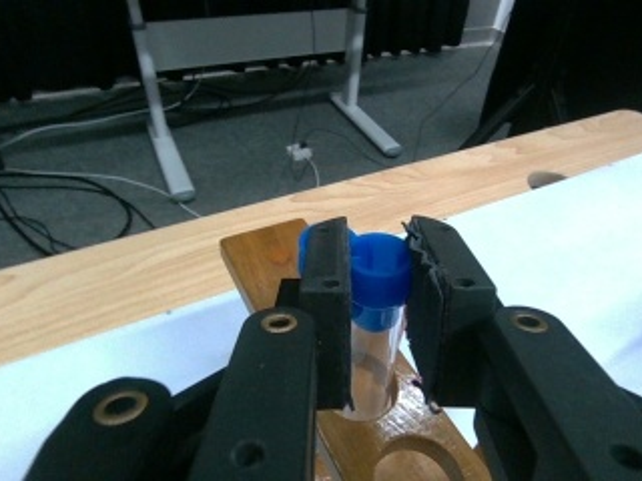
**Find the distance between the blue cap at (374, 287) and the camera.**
~0.090 metres

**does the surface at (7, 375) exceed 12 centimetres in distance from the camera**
yes

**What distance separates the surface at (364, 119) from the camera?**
~1.704 metres

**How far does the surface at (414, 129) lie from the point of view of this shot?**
~1.755 metres

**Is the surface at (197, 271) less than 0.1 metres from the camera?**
no

